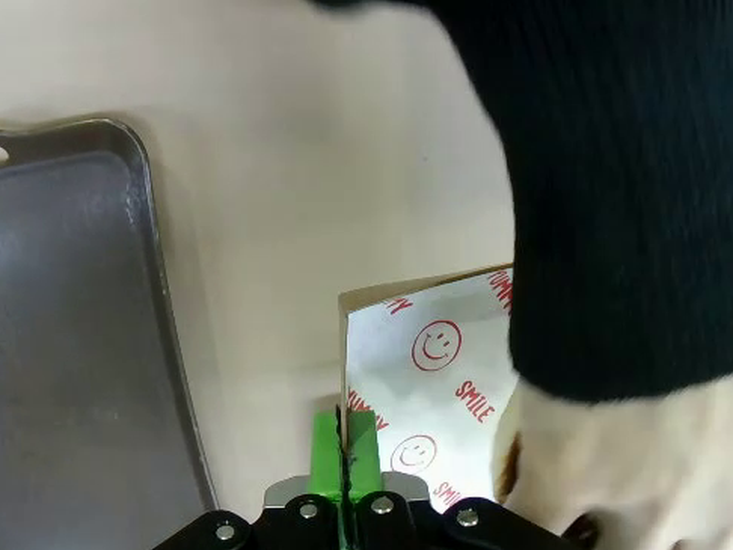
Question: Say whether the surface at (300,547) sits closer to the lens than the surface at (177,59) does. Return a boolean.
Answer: True

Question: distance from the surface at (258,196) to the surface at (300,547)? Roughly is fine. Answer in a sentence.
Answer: A straight line from the surface at (258,196) to the surface at (300,547) would be 28 centimetres long.

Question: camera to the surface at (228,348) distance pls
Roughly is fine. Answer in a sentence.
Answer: The image puts the surface at (228,348) at a depth of 36 centimetres.

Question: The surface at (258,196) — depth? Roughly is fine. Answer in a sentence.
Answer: Seen from the camera, the surface at (258,196) lies at a depth of 34 centimetres.

